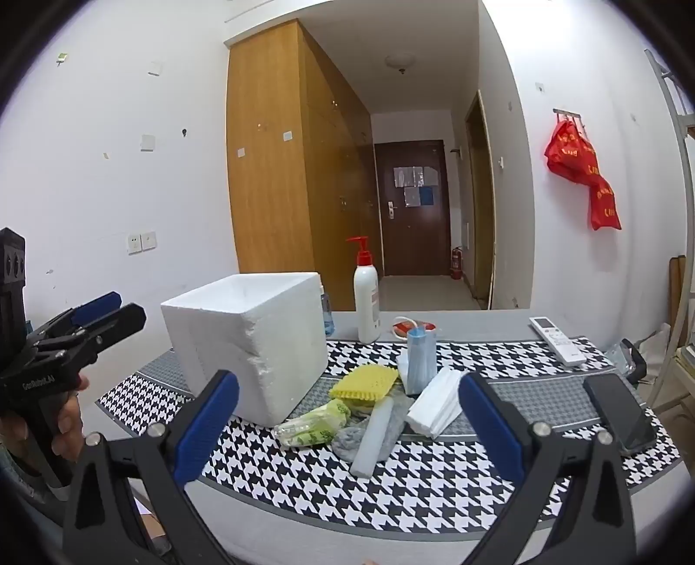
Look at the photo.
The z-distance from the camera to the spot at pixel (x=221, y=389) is 0.09 m.
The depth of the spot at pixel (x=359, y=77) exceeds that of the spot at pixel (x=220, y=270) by 0.60 m.
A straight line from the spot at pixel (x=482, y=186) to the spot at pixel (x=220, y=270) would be 2.54 m long.
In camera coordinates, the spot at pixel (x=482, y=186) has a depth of 2.34 m.
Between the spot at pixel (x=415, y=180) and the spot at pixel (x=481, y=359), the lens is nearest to the spot at pixel (x=481, y=359).
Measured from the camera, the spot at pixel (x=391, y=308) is 2.74 m away.
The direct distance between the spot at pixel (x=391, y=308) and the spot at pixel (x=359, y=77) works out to 2.60 m.
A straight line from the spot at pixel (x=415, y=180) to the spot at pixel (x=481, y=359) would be 3.68 m long.
